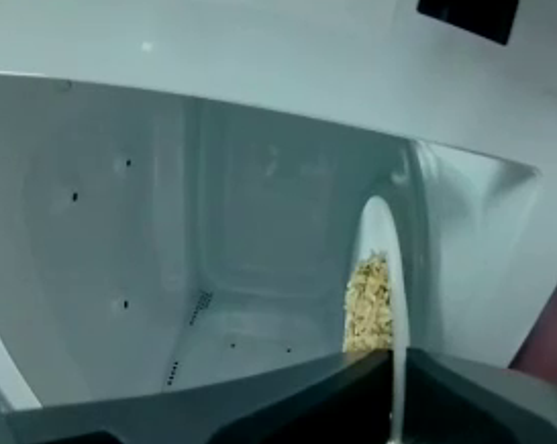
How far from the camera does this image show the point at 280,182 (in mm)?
333

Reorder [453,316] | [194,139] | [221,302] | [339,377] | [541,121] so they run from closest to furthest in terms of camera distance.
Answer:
[541,121] < [339,377] < [453,316] < [194,139] < [221,302]

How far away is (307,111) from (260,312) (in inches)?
15.07

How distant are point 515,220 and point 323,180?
251 mm

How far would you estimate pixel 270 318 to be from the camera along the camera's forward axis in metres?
0.413

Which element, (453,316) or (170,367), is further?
(170,367)

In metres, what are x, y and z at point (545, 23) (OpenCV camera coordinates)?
(0.055, -0.046, 0.043)

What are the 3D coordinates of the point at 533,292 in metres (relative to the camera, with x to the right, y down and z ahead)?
(0.085, 0.027, 0.081)

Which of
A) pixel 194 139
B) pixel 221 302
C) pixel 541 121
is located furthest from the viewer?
pixel 221 302

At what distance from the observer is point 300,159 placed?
1.035 feet

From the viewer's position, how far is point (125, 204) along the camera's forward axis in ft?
0.916

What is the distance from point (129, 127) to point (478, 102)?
0.894 feet

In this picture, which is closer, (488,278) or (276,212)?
(488,278)

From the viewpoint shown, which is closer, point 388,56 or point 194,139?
point 388,56

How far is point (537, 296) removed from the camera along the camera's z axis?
0.082m

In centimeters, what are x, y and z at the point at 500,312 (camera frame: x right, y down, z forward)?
(7.6, 3.5, 8.8)

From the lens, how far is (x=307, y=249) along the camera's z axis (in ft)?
1.208

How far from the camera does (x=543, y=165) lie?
0.198 ft

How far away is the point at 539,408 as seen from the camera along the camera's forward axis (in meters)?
0.048

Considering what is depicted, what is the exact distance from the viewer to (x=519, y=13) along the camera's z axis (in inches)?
1.74

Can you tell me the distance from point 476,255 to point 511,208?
0.023 meters

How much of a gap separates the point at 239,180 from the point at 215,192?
0.034 m

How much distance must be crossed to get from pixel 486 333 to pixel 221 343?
345 millimetres
